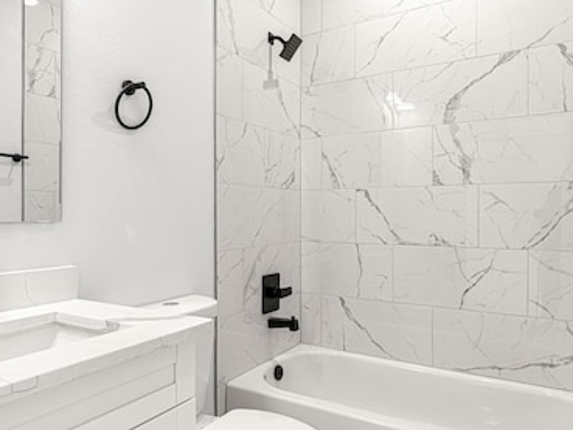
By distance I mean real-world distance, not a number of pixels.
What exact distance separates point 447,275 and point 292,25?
1.54m

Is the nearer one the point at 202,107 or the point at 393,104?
the point at 202,107

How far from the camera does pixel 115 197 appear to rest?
1685mm

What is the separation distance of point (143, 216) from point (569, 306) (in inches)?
70.7

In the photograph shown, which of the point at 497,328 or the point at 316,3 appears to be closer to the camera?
the point at 497,328

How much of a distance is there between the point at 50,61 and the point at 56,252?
55 centimetres

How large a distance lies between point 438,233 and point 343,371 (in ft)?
2.81

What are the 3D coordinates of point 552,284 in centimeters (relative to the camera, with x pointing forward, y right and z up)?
(229, 113, -30)

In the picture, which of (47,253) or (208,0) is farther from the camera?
(208,0)

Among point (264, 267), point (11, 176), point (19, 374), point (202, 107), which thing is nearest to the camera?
point (19, 374)

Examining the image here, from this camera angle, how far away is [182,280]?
1994 mm

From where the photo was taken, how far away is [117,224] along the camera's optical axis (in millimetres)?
1695

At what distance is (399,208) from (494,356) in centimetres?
79

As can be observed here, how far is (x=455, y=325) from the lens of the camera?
248 cm

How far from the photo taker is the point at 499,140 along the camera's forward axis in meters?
2.37

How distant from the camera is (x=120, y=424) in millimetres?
1035

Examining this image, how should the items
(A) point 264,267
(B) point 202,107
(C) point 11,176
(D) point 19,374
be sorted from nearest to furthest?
(D) point 19,374, (C) point 11,176, (B) point 202,107, (A) point 264,267

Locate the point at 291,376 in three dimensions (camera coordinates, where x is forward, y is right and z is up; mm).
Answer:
(2628, 19, -816)

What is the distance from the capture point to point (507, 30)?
236 cm

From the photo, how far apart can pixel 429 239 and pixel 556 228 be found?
531mm

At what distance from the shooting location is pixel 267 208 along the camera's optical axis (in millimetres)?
2546

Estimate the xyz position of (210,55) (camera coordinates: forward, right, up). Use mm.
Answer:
(2155, -324, 675)

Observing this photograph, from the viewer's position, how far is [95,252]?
162cm
